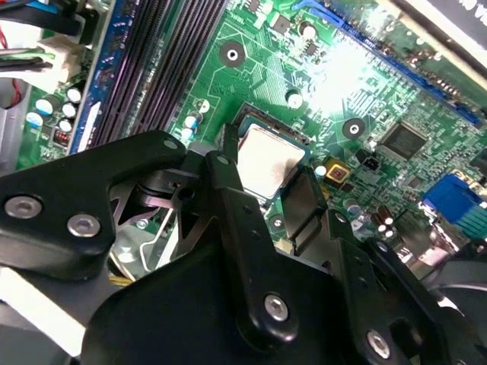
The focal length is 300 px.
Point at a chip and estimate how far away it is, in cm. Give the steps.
Position in the image: (403, 141)
Edge pixels: (394, 154), (413, 128)
Size in the image = √((413 − 394)² + (154 − 128)²) = 32 px
Physical size ≈ 1.7 cm
Distance from the camera = focal length × physical size / size in the image = 300 × 1.7 / 32 = 15.9 cm
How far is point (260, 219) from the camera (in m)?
0.09
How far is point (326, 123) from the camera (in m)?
0.16
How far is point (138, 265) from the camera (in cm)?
21.6
